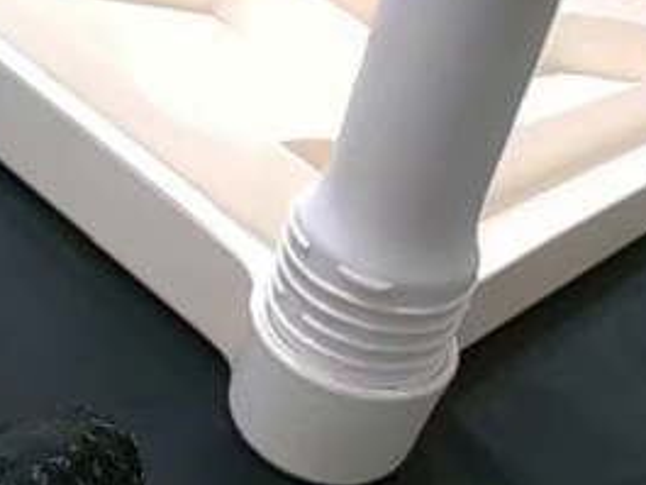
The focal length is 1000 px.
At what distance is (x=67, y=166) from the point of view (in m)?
0.282

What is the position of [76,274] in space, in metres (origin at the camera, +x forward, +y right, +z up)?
(0.266, -0.065, -0.009)

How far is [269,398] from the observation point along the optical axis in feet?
0.726

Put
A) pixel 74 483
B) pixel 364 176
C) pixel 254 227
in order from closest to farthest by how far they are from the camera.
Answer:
pixel 74 483 → pixel 364 176 → pixel 254 227

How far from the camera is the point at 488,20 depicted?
0.179m

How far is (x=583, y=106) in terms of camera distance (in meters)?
0.394

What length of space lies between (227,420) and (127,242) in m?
0.063

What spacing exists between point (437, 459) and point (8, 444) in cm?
17.4

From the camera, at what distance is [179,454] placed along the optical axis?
0.223 meters

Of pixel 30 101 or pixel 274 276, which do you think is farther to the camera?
pixel 30 101

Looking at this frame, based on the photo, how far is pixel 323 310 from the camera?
207 millimetres

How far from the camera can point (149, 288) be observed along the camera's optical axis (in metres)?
0.270

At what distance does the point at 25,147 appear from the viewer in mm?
292

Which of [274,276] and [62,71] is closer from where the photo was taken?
[274,276]

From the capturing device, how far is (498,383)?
0.277 meters

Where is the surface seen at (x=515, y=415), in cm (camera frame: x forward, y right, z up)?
(26.7, 5.3, -4.8)

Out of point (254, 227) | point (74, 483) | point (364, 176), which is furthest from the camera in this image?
point (254, 227)

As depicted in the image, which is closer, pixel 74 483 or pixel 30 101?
pixel 74 483

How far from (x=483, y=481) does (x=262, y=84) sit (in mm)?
200

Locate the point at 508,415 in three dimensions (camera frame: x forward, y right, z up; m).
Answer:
(0.267, 0.051, -0.048)

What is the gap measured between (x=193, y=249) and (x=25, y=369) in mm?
52

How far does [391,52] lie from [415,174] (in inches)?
0.92

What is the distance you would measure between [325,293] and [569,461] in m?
0.095
